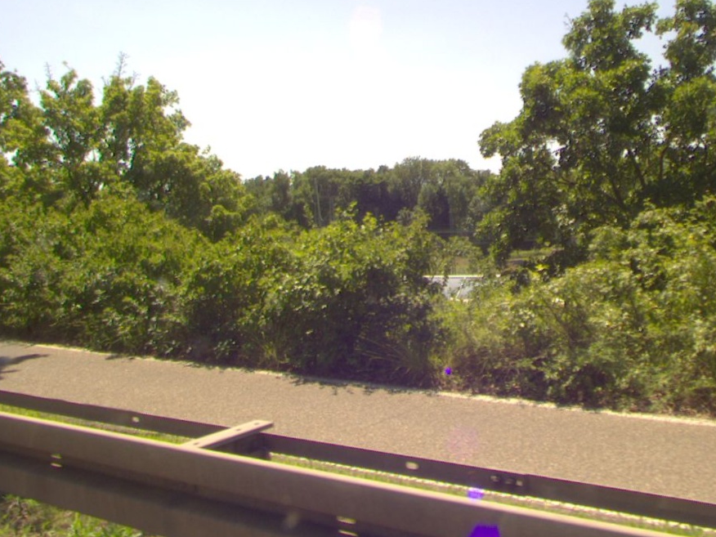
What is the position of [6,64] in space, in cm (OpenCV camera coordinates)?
(-1055, -593, 2467)

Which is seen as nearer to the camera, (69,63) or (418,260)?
(418,260)

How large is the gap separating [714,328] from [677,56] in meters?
8.62

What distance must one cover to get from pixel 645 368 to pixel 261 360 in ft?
11.5

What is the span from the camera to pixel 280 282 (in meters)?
8.71

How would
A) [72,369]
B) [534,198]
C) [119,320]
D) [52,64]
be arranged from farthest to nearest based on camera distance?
1. [52,64]
2. [534,198]
3. [119,320]
4. [72,369]

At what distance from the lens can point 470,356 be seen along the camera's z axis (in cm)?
657

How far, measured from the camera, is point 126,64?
48.7ft

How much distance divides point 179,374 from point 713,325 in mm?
4665

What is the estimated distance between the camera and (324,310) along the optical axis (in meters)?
7.24

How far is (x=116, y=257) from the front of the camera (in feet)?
31.8

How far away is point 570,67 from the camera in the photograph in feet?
42.1

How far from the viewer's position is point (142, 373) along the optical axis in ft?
25.2

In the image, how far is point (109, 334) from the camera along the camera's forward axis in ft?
30.0

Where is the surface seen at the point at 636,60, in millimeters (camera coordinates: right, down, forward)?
(4156, -2994, 11614)

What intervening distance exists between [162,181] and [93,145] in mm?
2402

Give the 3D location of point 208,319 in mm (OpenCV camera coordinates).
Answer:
(-1529, 496, 8449)

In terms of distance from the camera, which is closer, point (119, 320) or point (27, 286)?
point (119, 320)

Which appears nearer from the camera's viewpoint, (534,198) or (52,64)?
(534,198)

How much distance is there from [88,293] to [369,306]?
4.12 meters

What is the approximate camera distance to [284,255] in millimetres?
8238

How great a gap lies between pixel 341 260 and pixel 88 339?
3.58 meters

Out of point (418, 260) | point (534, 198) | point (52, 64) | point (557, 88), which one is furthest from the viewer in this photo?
point (52, 64)
